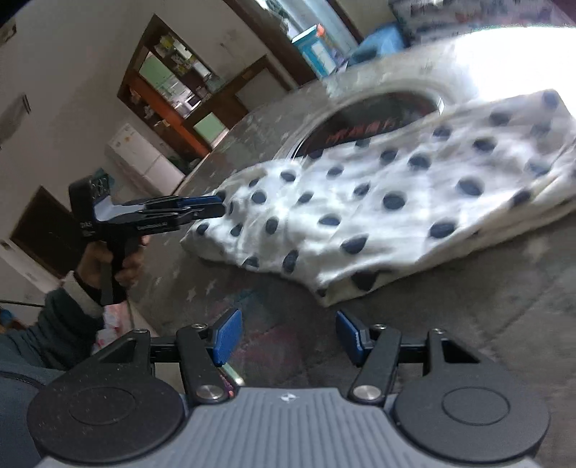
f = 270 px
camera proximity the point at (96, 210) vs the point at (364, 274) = point at (364, 274)
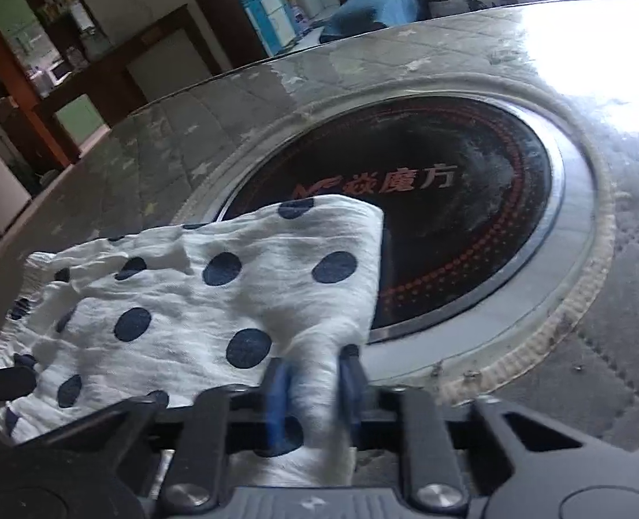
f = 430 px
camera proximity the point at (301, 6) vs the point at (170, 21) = point at (170, 21)
